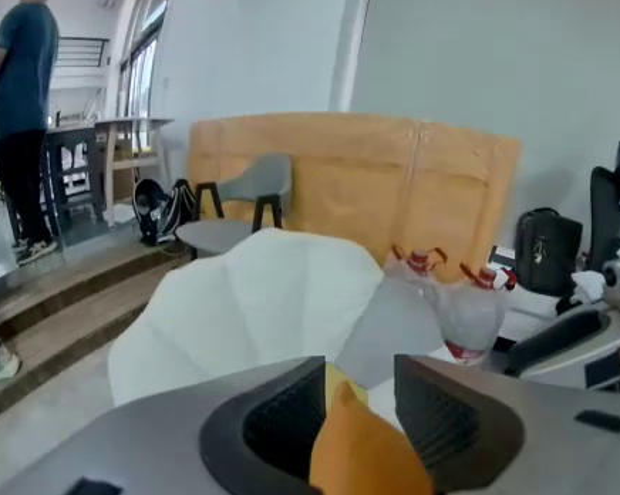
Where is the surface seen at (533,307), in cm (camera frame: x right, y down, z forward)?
(101.9, 29.4, 64.2)

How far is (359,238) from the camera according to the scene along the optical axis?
40.07 inches

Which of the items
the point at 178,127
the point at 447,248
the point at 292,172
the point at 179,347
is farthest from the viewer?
the point at 178,127

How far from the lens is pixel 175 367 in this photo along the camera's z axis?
44.3 cm

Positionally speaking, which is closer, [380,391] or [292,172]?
[380,391]

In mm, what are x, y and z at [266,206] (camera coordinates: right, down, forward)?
(-194, -178, 957)

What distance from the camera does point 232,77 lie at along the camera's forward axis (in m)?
1.219

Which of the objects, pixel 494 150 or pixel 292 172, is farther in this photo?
pixel 292 172

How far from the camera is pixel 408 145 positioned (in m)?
0.764

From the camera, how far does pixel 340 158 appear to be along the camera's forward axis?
0.943 metres

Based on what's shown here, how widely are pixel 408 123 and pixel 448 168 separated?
250mm

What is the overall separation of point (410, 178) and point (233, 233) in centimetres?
79.8

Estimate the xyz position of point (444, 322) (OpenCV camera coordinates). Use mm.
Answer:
(467, 273, 642)

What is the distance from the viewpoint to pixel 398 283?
60.4 centimetres

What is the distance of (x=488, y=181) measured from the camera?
629mm

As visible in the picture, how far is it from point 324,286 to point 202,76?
185.8 cm

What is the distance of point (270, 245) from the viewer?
0.629m

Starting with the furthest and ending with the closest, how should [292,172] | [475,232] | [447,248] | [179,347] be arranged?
[292,172] → [447,248] → [475,232] → [179,347]

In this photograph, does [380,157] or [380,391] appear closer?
[380,391]

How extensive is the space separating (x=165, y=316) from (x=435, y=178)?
39.39 inches

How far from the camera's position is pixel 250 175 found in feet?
3.809

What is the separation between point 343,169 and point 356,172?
6.5 centimetres

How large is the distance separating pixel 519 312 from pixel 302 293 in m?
1.009
